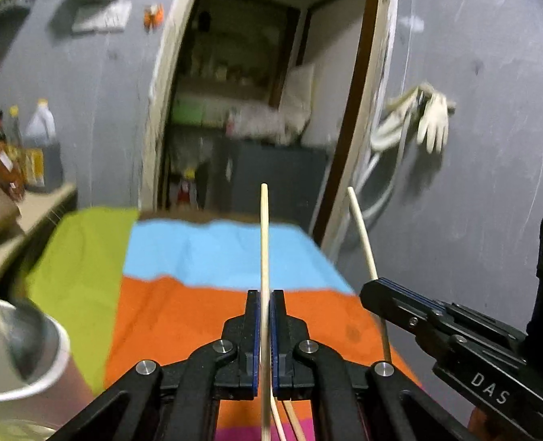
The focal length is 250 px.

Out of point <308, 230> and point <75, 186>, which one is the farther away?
Point <308, 230>
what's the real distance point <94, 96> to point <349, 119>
34.7 inches
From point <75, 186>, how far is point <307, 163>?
40.7 inches
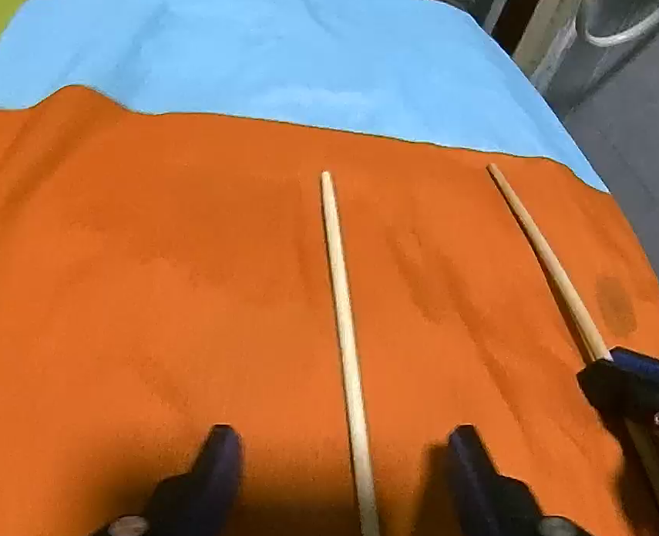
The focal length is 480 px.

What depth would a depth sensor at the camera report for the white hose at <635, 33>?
22.8 inches
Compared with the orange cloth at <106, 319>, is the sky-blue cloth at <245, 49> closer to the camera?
No
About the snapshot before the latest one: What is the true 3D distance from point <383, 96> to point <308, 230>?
33.2 inches
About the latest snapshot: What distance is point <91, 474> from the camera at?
4.1 inches
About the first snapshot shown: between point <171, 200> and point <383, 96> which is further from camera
Point <171, 200>
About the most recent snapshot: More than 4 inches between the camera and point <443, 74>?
Yes
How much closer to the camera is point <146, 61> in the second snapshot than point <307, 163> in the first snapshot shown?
40.7 inches
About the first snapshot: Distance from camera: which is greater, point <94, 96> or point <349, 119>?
Point <349, 119>
